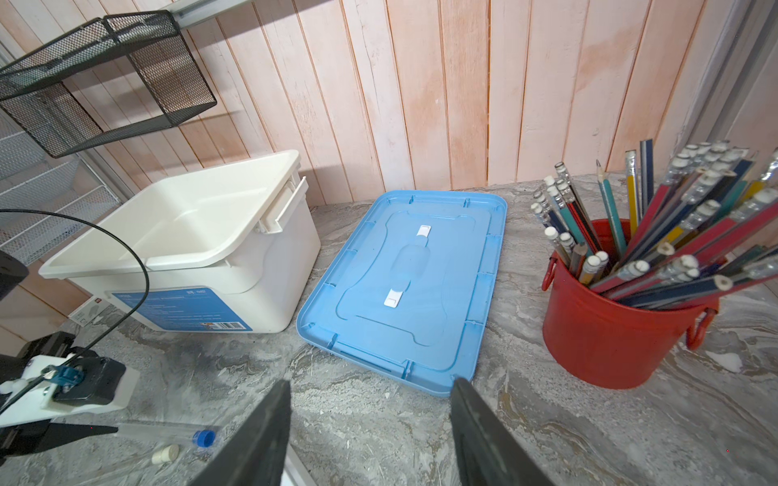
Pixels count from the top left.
Relative to my gripper, is the blue lid near [404, 286] on the left or the right?
right
how far is the blue lid near [404, 286] in front of gripper along the direction its pointing
Give it in centimeters.
25.8 centimeters
